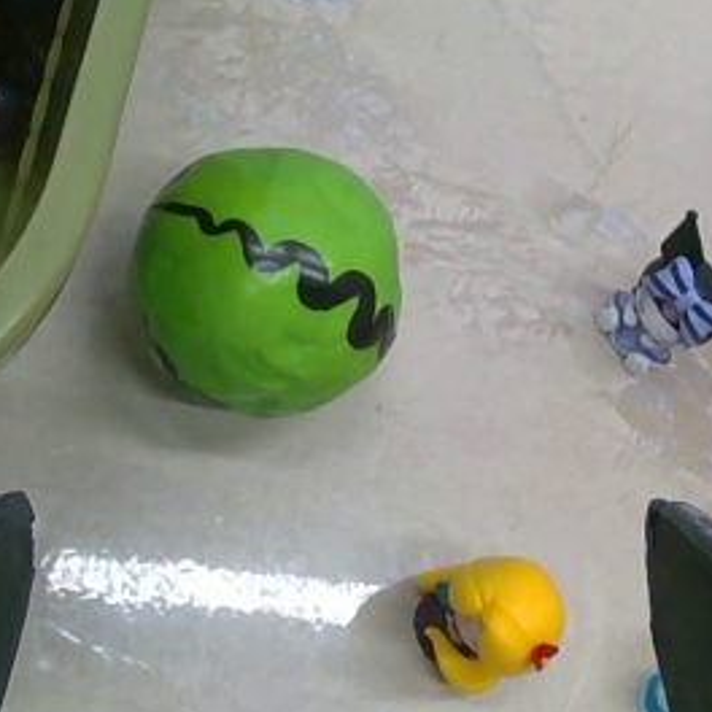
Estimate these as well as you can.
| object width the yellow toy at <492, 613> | 3.5 cm |
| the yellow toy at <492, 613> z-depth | 30.3 cm |
